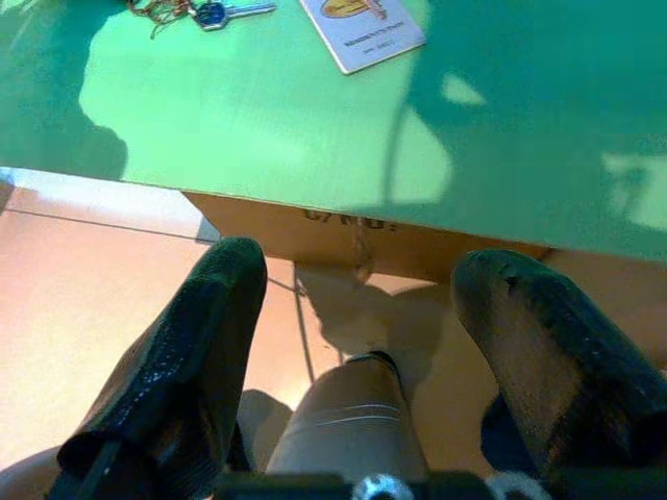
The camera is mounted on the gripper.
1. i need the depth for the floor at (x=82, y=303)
~793 mm.
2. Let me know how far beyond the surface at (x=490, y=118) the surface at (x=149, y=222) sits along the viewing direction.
~599 mm.
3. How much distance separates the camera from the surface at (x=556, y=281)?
~74 mm.
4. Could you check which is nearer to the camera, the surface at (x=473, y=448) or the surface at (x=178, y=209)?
The surface at (x=473, y=448).
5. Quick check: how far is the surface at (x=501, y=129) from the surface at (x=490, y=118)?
~9 mm.
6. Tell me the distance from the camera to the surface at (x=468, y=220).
~208 mm.
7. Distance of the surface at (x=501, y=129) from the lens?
~221 mm.
